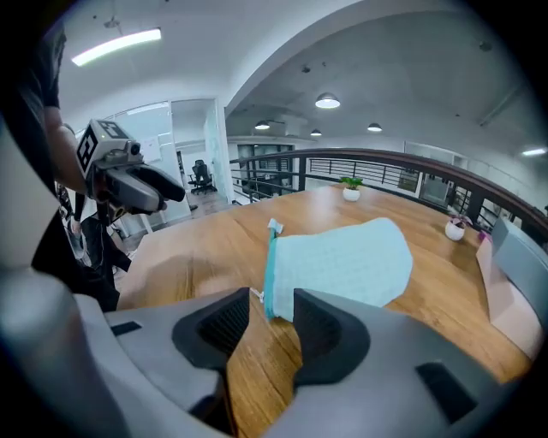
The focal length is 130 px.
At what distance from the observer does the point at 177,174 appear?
87.68 inches

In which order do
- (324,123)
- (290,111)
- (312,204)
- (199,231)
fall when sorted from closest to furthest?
(199,231) < (312,204) < (290,111) < (324,123)

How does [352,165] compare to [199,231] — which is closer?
[199,231]

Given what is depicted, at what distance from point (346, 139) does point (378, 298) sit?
6558 mm

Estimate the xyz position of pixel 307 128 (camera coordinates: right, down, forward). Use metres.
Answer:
(1.550, -4.355, 5.029)

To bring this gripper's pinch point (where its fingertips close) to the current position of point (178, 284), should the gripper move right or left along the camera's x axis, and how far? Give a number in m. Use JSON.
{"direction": "left", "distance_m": 0.134}

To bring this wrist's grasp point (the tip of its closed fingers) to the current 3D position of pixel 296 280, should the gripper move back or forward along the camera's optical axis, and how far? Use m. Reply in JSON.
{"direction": "forward", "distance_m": 0.042}

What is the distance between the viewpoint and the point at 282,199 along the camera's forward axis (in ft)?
1.519

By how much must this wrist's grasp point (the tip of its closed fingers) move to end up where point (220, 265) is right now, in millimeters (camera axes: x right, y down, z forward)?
(-78, 13, 87)

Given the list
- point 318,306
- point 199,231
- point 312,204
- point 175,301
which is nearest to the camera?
point 318,306

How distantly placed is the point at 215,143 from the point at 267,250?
10.291 ft

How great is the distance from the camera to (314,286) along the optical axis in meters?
0.139

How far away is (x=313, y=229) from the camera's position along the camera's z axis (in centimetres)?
27.4

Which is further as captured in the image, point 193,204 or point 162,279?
point 193,204

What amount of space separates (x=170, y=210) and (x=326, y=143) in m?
6.633

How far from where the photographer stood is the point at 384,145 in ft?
11.645

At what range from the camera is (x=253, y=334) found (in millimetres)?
106

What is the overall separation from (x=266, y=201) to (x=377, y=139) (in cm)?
598.1

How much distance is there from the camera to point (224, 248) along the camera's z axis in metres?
0.231

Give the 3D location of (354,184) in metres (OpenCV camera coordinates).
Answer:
(0.281, -0.138, 0.396)

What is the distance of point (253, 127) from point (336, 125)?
3457 mm

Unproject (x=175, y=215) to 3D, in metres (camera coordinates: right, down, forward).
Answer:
(-2.081, -0.189, 2.348)

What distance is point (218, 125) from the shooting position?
2.088 meters

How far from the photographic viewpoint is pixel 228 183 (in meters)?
2.673

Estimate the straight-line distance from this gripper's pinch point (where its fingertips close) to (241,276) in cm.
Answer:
8.0

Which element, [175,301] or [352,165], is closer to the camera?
[175,301]

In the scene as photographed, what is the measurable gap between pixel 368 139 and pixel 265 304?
631.7 cm
